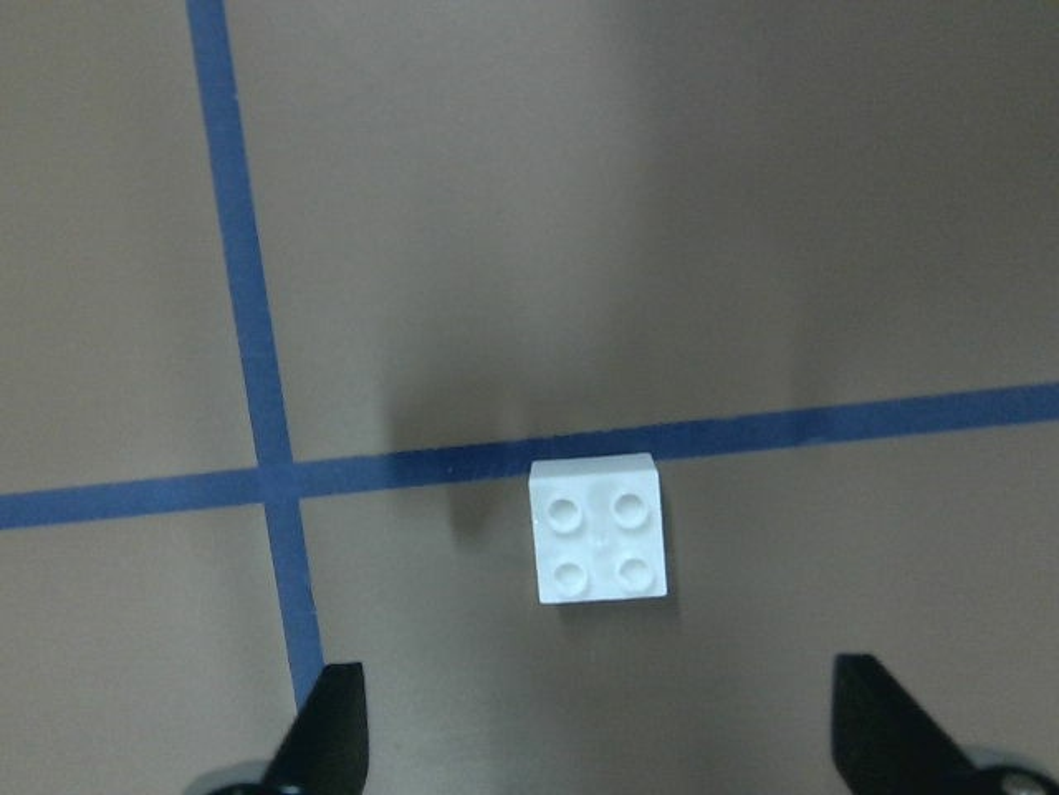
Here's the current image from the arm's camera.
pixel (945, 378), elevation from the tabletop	0.000 m
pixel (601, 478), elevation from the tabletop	0.019 m
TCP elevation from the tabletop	0.052 m
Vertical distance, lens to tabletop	0.204 m
